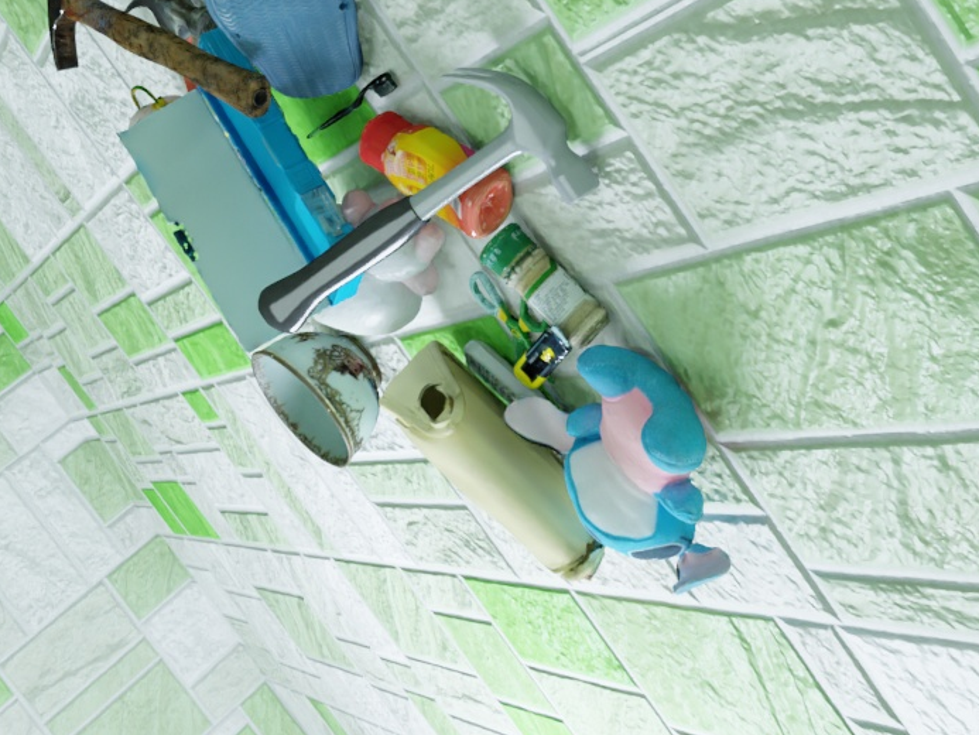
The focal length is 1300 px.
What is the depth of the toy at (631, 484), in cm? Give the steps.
Edges: (576, 359), (730, 566)
True span parallel to the image plane ~ 20.3 cm
Span in the image = sqrt((730 - 576)**2 + (566 - 359)**2) = 258 px
Depth = focal length * true span / span in the image = 1300 * 20.3 / 258 = 102.3 cm
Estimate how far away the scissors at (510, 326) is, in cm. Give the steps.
Edges: (480, 270), (541, 387)
True span parallel to the image plane ~ 11.4 cm
Span in the image = sqrt((541 - 480)**2 + (387 - 270)**2) = 132 px
Depth = focal length * true span / span in the image = 1300 * 11.4 / 132 = 112.3 cm
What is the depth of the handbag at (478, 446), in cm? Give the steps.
Edges: (402, 369), (599, 563)
True span parallel to the image plane ~ 24.8 cm
Span in the image = sqrt((599 - 402)**2 + (563 - 369)**2) = 276 px
Depth = focal length * true span / span in the image = 1300 * 24.8 / 276 = 116.8 cm
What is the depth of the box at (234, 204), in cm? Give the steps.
Edges: (151, 116), (278, 337)
True span parallel to the image plane ~ 21.6 cm
Span in the image = sqrt((278 - 151)**2 + (337 - 116)**2) = 255 px
Depth = focal length * true span / span in the image = 1300 * 21.6 / 255 = 110.1 cm
